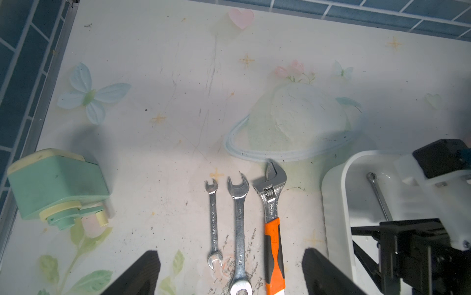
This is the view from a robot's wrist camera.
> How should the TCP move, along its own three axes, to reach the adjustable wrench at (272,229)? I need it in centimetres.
6.5 centimetres to the right; 11.8 centimetres down; 11.5 centimetres forward.
